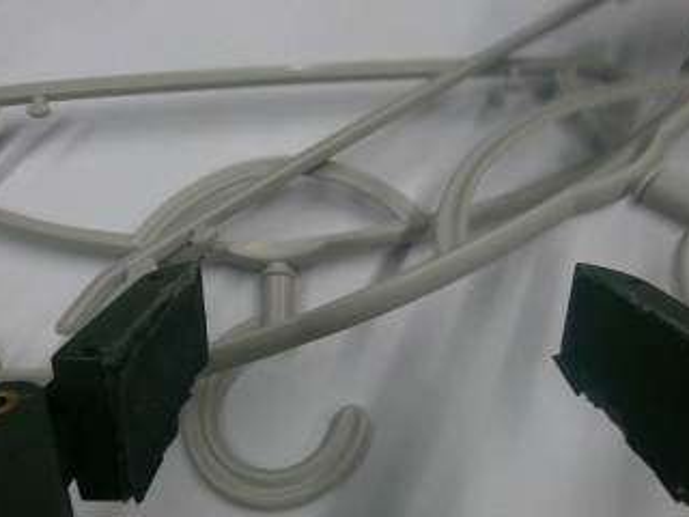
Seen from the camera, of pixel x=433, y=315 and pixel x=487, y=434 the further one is pixel x=433, y=315.
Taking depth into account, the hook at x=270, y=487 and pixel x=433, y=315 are 86 millimeters apart.
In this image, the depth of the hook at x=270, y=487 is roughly 153 millimeters.
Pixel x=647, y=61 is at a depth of 258 millimeters.
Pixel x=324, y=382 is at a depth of 172 millimeters.
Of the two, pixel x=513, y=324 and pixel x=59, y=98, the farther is pixel x=59, y=98.
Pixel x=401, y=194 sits 209 millimeters from the camera.
